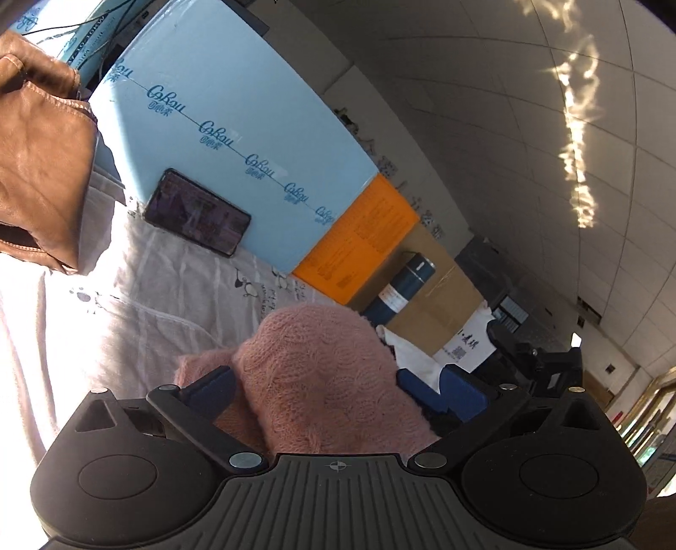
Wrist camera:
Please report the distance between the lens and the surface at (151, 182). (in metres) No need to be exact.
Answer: 0.34 m.
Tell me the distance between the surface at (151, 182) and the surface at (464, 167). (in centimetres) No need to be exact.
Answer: 452 cm.
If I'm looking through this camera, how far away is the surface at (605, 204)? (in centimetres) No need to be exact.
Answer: 200 cm.
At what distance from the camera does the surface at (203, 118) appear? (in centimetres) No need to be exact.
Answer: 32 cm.
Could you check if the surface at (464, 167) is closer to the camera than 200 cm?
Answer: Nope.
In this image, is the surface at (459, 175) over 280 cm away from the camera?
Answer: Yep.
